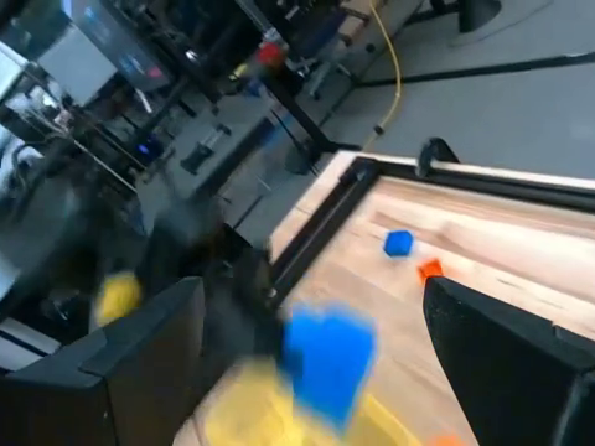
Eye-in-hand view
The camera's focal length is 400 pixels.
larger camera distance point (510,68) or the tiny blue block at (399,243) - point (510,68)
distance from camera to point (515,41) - 7 feet
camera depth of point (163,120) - 11 feet
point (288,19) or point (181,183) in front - point (181,183)
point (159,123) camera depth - 11 feet
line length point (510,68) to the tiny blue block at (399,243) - 6 feet
